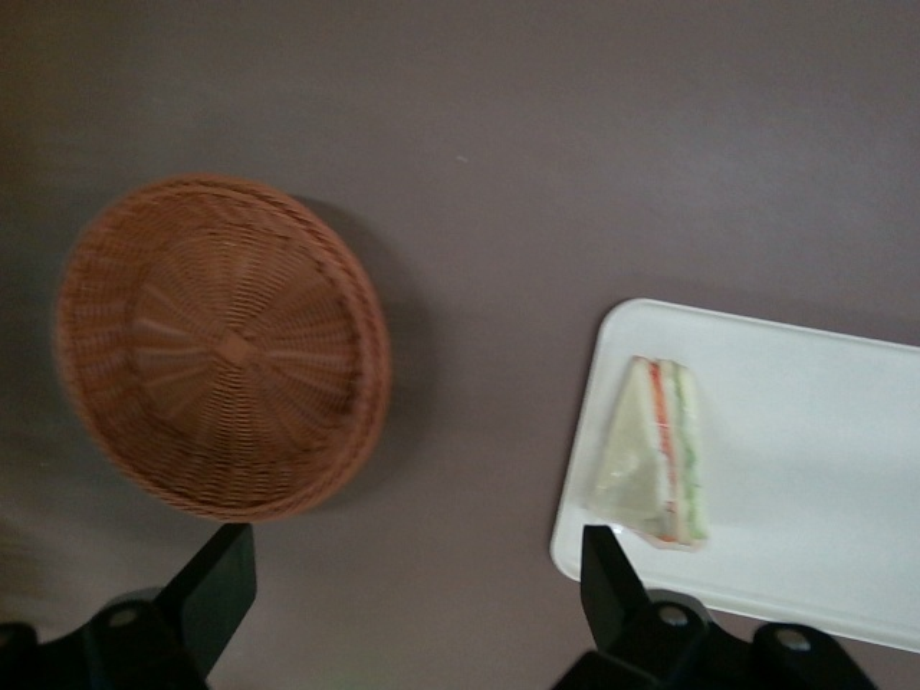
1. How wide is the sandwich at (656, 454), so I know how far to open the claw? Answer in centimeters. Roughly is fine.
About 8 centimeters.
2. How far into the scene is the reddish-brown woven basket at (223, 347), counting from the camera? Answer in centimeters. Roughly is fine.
About 50 centimeters.
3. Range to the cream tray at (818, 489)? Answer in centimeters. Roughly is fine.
About 47 centimeters.
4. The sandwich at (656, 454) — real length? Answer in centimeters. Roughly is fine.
About 16 centimeters.
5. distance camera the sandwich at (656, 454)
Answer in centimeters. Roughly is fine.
About 48 centimeters.
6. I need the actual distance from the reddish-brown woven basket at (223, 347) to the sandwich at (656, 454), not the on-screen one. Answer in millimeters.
About 394 millimeters.
